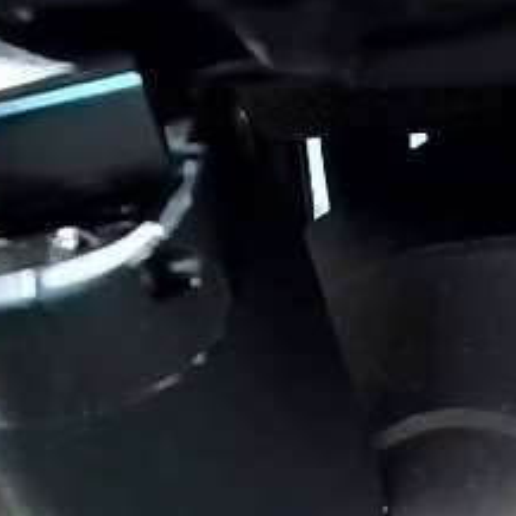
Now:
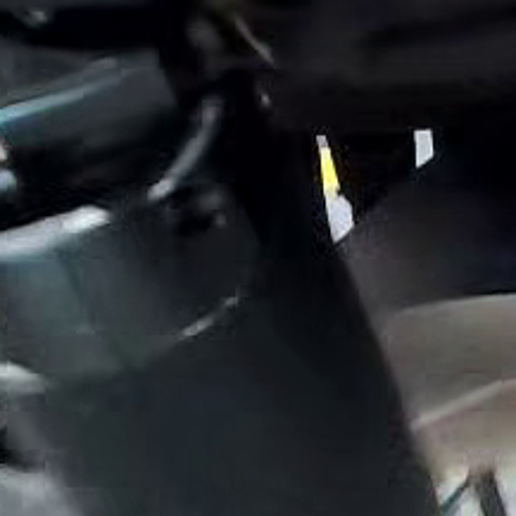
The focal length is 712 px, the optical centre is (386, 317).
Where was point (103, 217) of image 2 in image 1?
moved
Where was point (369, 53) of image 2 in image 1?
on the gripper
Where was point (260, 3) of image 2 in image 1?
on the gripper
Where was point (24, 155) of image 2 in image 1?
on the gripper
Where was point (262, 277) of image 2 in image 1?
on the gripper
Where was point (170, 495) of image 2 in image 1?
on the gripper
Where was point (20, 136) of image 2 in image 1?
on the gripper
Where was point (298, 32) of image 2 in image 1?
on the gripper
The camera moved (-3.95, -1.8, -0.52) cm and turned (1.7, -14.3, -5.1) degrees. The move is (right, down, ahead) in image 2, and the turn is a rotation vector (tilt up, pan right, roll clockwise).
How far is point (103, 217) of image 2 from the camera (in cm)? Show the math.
Match in image 1: it moved, so can't triangulate
Depth ≈ 6.6 cm
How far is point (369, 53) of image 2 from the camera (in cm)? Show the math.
Match in image 1: it moves with the camera, so can't triangulate
Depth ≈ 6.6 cm
